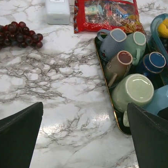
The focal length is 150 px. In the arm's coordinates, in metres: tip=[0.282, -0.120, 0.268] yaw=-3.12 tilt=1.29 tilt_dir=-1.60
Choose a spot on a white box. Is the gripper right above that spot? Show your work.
White box: pixel (57, 7)
Going straight down, the gripper lands at: (69, 134)
Offset right in the image ≈ -0.062 m
Offset up in the image ≈ 0.364 m
Image right, in the arm's axes = (cos(yaw), sin(yaw)) = (cos(-3.12), sin(-3.12)) = (-1.000, -0.022)
Image up, in the arm's axes = (-sin(yaw), cos(yaw)) = (0.022, -1.000)
Move = offset right × image right + offset up × image up = -0.062 × (-1.000, -0.022) + 0.364 × (0.022, -1.000) = (0.070, -0.363) m
New position = tip + move = (0.282, -0.120) + (0.070, -0.363) = (0.352, -0.483) m
Length of the move = √(0.070² + (-0.363)²) = 0.370 m
Lined up (within 0.02 m)? 0.370 ≥ 0.02, so no
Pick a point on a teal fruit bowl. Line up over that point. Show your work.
Teal fruit bowl: pixel (157, 31)
Going straight down, the gripper lands at: (69, 134)
Offset right in the image ≈ 0.259 m
Offset up in the image ≈ 0.312 m
Image right, in the arm's axes = (cos(yaw), sin(yaw)) = (cos(-3.12), sin(-3.12)) = (-1.000, -0.022)
Image up, in the arm's axes = (-sin(yaw), cos(yaw)) = (0.022, -1.000)
Move = offset right × image right + offset up × image up = 0.259 × (-1.000, -0.022) + 0.312 × (0.022, -1.000) = (-0.252, -0.318) m
New position = tip + move = (0.282, -0.120) + (-0.252, -0.318) = (0.030, -0.438) m
Length of the move = √((-0.252)² + (-0.318)²) = 0.406 m
Lined up to begin with (within 0.02 m)? 0.406 ≥ 0.02, so no
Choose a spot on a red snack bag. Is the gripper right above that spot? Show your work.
Red snack bag: pixel (105, 11)
Going straight down, the gripper lands at: (69, 134)
Offset right in the image ≈ 0.092 m
Offset up in the image ≈ 0.389 m
Image right, in the arm's axes = (cos(yaw), sin(yaw)) = (cos(-3.12), sin(-3.12)) = (-1.000, -0.022)
Image up, in the arm's axes = (-sin(yaw), cos(yaw)) = (0.022, -1.000)
Move = offset right × image right + offset up × image up = 0.092 × (-1.000, -0.022) + 0.389 × (0.022, -1.000) = (-0.083, -0.391) m
New position = tip + move = (0.282, -0.120) + (-0.083, -0.391) = (0.199, -0.511) m
Length of the move = √((-0.083)² + (-0.391)²) = 0.400 m
Lined up (within 0.02 m)? 0.400 ≥ 0.02, so no
